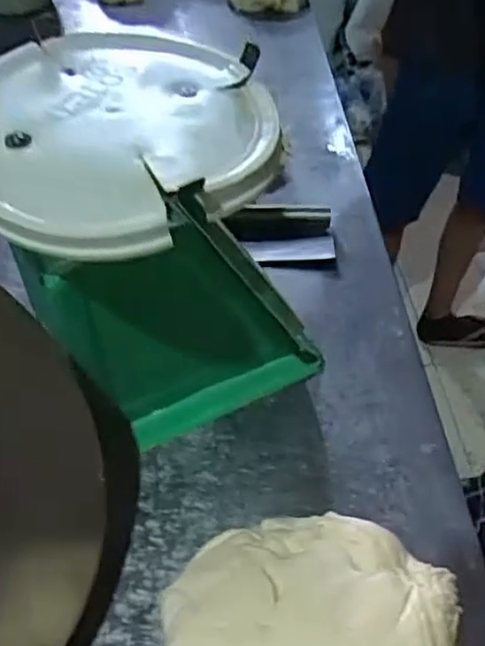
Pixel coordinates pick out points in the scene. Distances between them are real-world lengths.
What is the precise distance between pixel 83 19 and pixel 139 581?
4.067ft

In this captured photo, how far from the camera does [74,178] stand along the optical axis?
0.46m

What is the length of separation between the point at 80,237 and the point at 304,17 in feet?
3.60

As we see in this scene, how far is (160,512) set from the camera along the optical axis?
0.57 m

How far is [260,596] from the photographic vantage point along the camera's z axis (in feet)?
1.36

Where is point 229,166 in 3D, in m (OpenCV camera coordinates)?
(-0.007, -0.099, 0.457)

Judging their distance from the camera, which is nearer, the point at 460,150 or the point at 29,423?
the point at 29,423

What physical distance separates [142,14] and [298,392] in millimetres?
1022

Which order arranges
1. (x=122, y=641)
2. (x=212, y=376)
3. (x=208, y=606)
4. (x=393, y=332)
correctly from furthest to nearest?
(x=393, y=332), (x=212, y=376), (x=122, y=641), (x=208, y=606)

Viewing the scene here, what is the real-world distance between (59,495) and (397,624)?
1.688ft

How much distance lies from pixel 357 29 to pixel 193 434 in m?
2.30

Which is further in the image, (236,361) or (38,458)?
(38,458)

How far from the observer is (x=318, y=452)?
0.62m

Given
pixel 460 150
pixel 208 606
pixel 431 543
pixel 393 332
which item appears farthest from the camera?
pixel 460 150

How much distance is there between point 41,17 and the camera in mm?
1434

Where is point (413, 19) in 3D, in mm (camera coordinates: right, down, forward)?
(291, -499, 1199)

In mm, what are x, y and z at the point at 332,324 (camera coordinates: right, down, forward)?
(102, 5, 753)

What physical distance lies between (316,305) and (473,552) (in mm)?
345

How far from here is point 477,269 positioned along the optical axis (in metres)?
1.82

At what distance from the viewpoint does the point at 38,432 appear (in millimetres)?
780

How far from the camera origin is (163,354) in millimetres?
601

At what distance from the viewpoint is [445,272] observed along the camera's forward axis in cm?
186.1

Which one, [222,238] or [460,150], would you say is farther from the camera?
[460,150]
